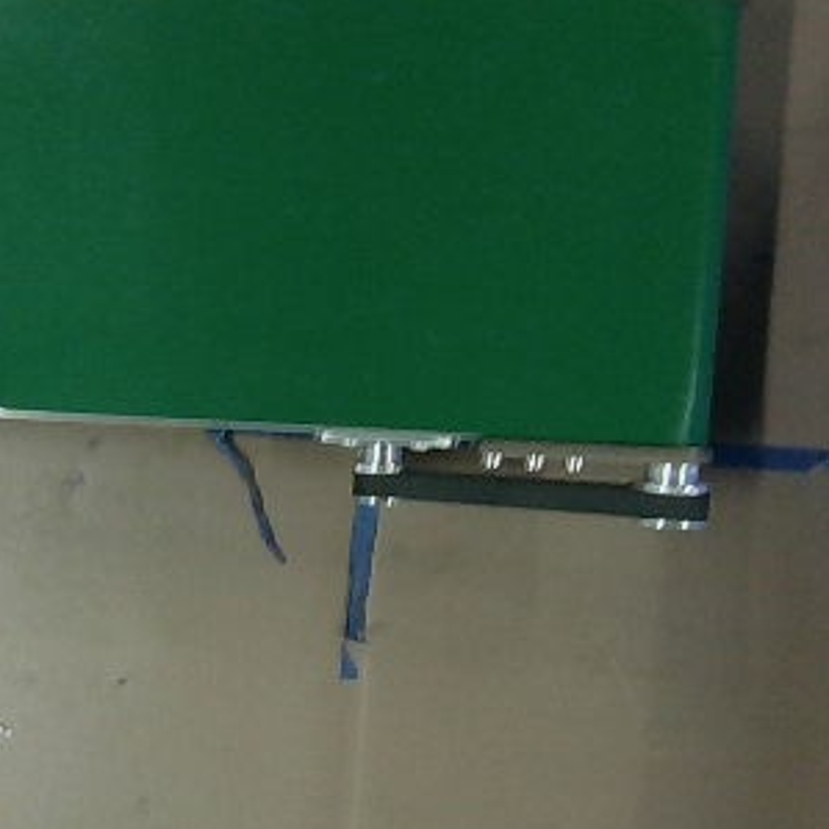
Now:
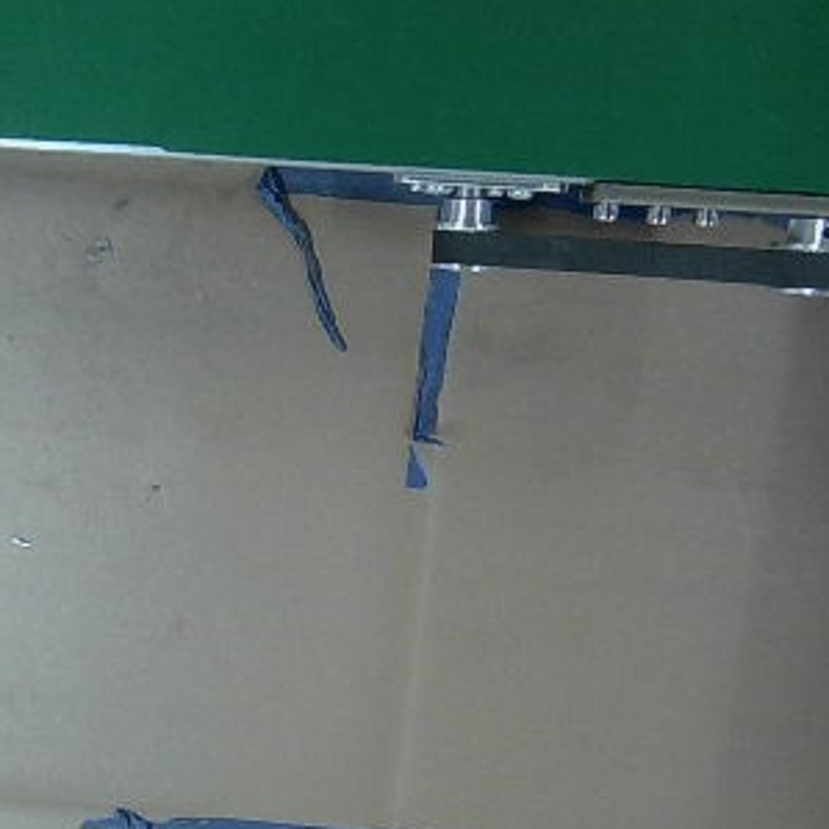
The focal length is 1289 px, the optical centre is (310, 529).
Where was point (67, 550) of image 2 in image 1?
[45, 738]
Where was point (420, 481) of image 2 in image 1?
[352, 673]
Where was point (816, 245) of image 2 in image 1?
[664, 486]
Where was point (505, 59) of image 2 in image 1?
[403, 343]
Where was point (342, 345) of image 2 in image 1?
[282, 559]
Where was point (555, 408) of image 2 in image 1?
[466, 610]
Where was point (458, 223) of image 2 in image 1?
[373, 466]
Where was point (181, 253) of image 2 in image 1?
[144, 484]
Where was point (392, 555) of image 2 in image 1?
[329, 739]
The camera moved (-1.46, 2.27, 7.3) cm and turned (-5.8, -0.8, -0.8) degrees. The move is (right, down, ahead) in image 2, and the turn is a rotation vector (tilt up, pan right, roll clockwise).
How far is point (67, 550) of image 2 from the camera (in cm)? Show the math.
Same point in image 1: (45, 738)
Lens distortion: small
Corrected for the turn = (45, 738) rotated by (5.8, 0.8, 0.8) degrees = (65, 602)
Shift in y = 602 - 550 = 52 px
Pixels from centre = 602 - 529 = 73 px
Depth = (focal length × move down - pixels from centre × move ahead) / shift = (1289 × 2.27 - 73 × 7.3) / 52 = (2926.03 - 532.9) / 52 = 2393.13 / 52 = 46.0 cm
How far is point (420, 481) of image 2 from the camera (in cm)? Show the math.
Same point in image 1: (352, 673)
Lens distortion: small
Corrected for the turn = (352, 673) rotated by (5.8, 0.8, 0.8) degrees = (369, 543)
Shift in y = 543 - 481 = 62 px
Pixels from centre = 543 - 529 = 14 px
Depth = (focal length × move down - pixels from centre × move ahead) / shift = (1289 × 2.27 - 14 × 7.3) / 62 = (2926.03 - 102.2) / 62 = 2823.83 / 62 = 45.5 cm
